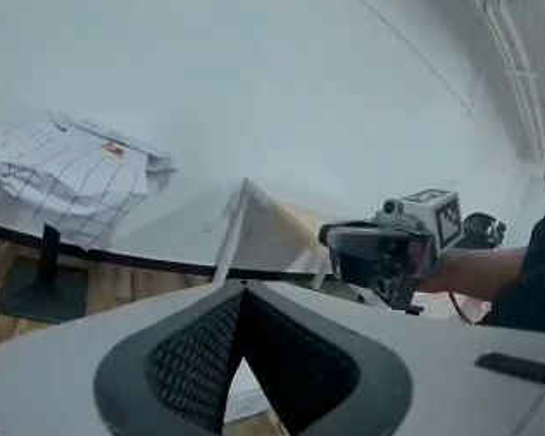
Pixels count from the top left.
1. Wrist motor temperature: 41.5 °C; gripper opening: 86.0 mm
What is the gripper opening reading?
86.0 mm
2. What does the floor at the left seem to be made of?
It looks like wood or a wood-effect material.
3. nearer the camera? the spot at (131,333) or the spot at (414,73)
From the camera's viewpoint, the closer of the spot at (131,333) and the spot at (414,73) is the spot at (131,333).
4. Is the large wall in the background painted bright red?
No, it's white or pale grey.
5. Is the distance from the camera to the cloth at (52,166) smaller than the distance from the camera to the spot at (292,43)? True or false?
true
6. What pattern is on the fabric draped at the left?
It has thin dark lines crossing in a grid on a pale background.
